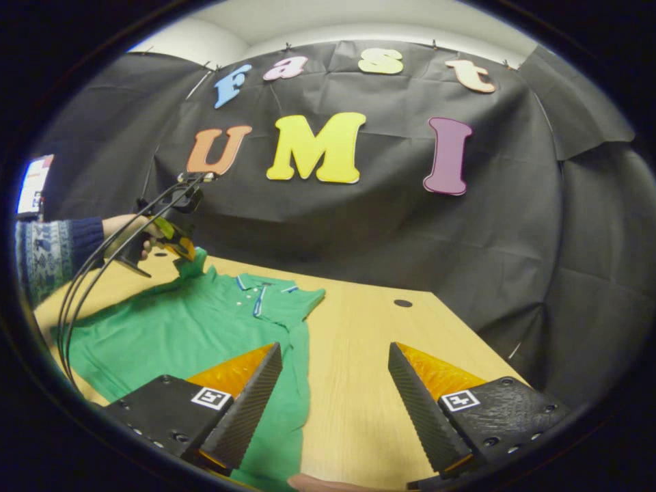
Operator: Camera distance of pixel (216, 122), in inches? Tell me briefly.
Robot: Measured from the camera, pixel (216, 122) is 32.0 inches away.
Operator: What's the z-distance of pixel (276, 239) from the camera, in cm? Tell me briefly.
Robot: In this image, the depth of pixel (276, 239) is roughly 80.3 centimeters.
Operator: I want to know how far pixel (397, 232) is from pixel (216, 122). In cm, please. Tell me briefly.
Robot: The real-world distance between pixel (397, 232) and pixel (216, 122) is approximately 102.6 centimeters.
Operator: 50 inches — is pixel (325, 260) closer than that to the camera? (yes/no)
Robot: yes
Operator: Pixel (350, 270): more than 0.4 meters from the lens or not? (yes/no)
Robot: yes
